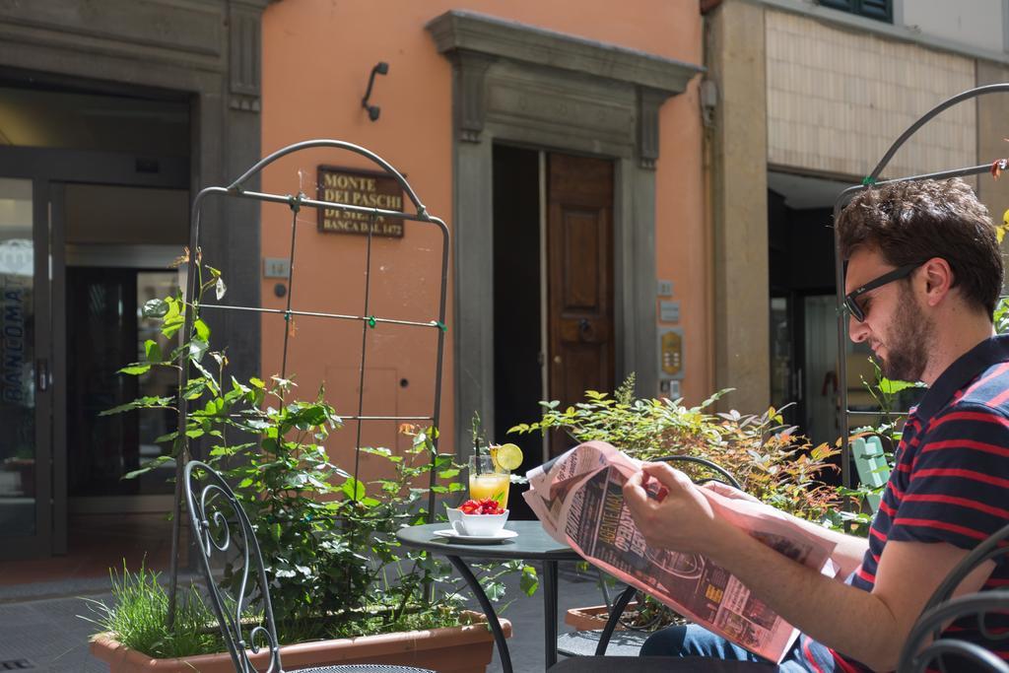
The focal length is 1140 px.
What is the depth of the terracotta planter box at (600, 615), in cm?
417.6
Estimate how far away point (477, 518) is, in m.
2.623
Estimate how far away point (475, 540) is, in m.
2.609
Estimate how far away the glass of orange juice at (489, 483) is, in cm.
278.7
